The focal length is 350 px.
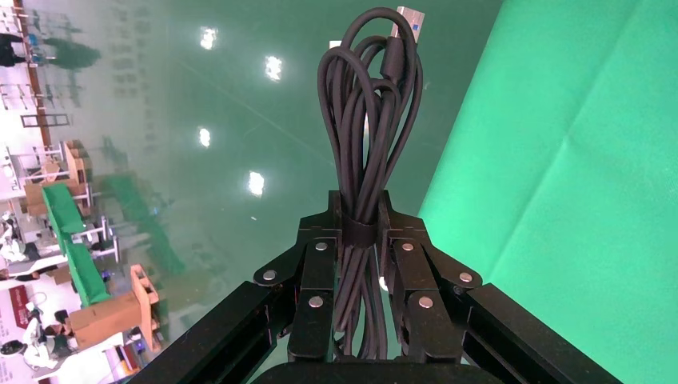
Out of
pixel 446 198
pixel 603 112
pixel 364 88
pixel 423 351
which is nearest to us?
pixel 423 351

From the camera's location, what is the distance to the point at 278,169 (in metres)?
0.670

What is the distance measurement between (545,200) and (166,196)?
1079 mm

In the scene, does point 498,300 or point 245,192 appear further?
point 245,192

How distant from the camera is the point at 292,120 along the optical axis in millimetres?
606

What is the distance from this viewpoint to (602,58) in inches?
12.26

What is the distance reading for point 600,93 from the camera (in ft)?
1.048

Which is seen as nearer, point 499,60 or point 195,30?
point 499,60

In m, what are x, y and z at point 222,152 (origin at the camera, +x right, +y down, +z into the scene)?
(-0.270, -0.101, 0.802)

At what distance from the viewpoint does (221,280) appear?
3.201 feet

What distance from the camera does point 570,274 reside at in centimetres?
37.2

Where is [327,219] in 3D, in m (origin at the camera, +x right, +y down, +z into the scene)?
(-0.005, 0.010, 0.146)

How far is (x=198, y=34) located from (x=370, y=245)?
0.769 m

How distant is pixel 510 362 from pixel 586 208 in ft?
1.102

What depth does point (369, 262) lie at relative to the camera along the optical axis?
164 millimetres

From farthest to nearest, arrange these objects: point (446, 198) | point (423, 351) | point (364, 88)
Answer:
point (446, 198)
point (364, 88)
point (423, 351)

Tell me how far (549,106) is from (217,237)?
0.817 meters

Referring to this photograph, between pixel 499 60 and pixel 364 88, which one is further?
pixel 499 60

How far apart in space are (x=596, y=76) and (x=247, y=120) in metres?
0.572

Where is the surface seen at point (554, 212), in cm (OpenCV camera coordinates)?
(23.0, 1.7, 37.1)

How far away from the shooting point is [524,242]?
0.397 metres

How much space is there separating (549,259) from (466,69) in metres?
0.232

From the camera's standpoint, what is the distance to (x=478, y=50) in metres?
0.377
